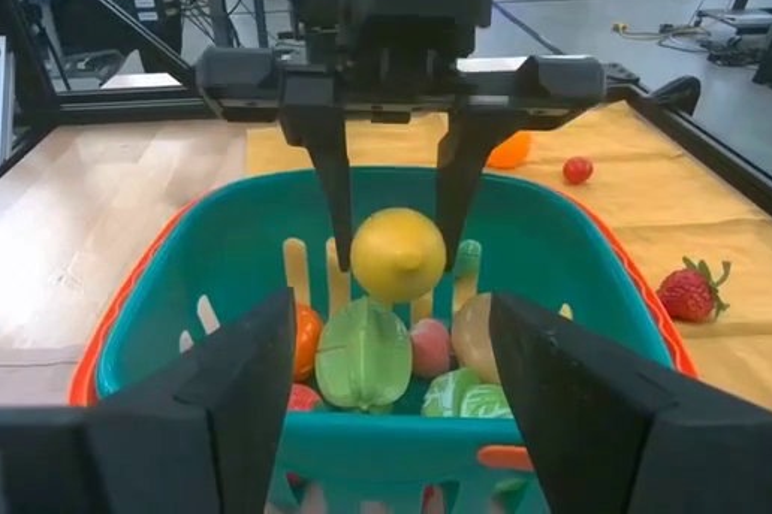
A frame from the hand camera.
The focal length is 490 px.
How far is the pale green toy vegetable at (365,351) from the fingertips, broken down into sideways, up-down and forward-back? Round it. Spell it out.
Left by zero centimetres, down by eight centimetres and forward by twelve centimetres
How far left or right should I steer the arm to line up with the strawberry at (687,292)? Round it. Spell it out.
Right by twenty-one centimetres
Is the gripper more to the left than the basket at (561,265) is? True or false?
True
how far forward along the tool axis is the strawberry at (687,292) relative to the finger tips
Round it. Spell it out.
Nineteen centimetres
How far are you from the small red round fruit at (578,168)? Measure from the fingertips. Round it. Spell it out.
Forty centimetres
Lateral offset direction of the yellow fruit at (398,251) relative to the TCP: left or right?
Right
What is the depth gap between the gripper fingertips and the basket at (561,265), along the approach direction only? Round it. Spell it out.
Fourteen centimetres
Along the tool's pointing axis, how far past the tip is the yellow fruit at (398,251)? Round it. Spell it out.
Ten centimetres
